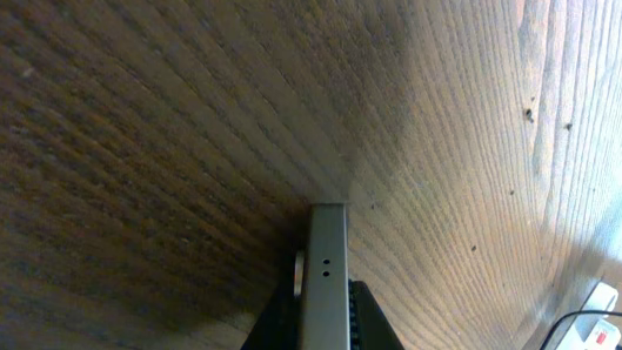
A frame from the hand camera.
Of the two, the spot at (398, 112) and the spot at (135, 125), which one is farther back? The spot at (398, 112).
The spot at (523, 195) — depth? Approx. 0.191 m.
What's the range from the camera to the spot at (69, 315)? Approx. 0.068 m.
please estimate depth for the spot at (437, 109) Approx. 0.111 m.
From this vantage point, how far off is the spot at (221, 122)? Approx. 0.071 m.
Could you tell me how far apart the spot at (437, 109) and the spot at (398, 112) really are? Approx. 0.018 m.
